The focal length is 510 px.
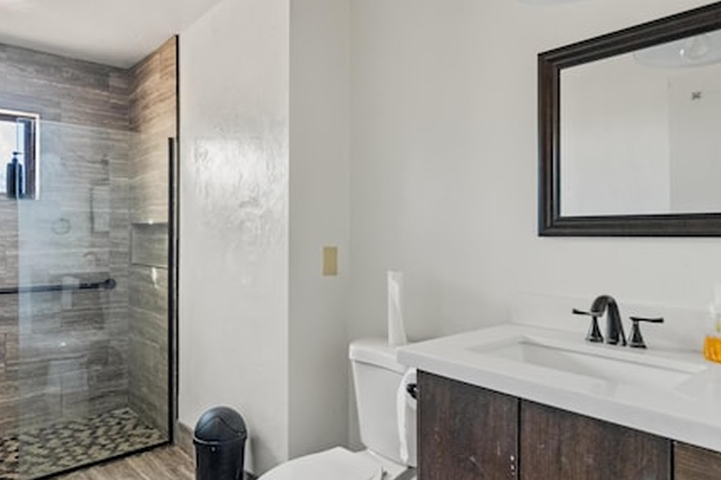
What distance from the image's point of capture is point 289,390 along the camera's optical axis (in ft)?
7.12

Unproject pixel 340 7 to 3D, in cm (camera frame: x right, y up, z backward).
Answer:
(-10, 107, -241)

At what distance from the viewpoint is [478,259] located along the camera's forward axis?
6.39 feet

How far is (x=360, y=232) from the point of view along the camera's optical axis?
2.38m

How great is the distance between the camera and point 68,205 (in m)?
2.94

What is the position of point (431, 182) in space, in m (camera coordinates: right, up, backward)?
(0.28, 0.23, -2.10)

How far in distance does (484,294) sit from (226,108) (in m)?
1.61

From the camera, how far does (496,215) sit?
6.23 ft

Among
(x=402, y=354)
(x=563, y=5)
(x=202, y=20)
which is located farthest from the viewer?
(x=202, y=20)

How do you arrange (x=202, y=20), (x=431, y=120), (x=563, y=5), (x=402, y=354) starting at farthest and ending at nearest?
(x=202, y=20), (x=431, y=120), (x=563, y=5), (x=402, y=354)

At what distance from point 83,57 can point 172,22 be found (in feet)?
3.06

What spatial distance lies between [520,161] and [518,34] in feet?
1.46

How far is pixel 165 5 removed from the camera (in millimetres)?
2682

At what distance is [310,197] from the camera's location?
2262 millimetres

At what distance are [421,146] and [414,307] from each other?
669 millimetres

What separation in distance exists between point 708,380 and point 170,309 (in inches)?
107

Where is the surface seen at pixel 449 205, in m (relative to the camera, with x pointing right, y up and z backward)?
(0.34, 0.13, -2.04)

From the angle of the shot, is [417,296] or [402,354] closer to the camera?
[402,354]

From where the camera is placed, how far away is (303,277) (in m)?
2.22

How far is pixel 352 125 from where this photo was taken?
242 centimetres

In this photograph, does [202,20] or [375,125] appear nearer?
[375,125]

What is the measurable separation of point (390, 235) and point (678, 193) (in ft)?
3.55
